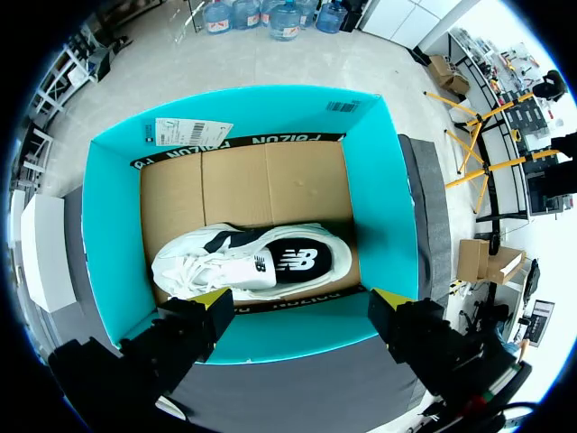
The paper tag seen at (188, 134) vs pixel (160, 167): is the first one nearer the camera?
Options: Yes | No
Yes
Pixel (373, 69) vs pixel (193, 213): is the first one nearer the camera?
Options: No | Yes
No
Pixel (225, 201) vs pixel (211, 142): is the first one nearer the camera?
Options: Yes | No
No
Pixel (223, 280) vs pixel (274, 242): is the first one nearer the camera?
Options: No | Yes
Yes
what is distance between pixel (193, 213) and the paper tag seen at (188, 134)
Options: 27.4 centimetres | 13.0 centimetres
13.0 centimetres
how far is it pixel (160, 167) to pixel (211, 142)
Options: 3.3 centimetres | 5.1 centimetres | 7.9 centimetres | 12.2 centimetres
12.2 centimetres
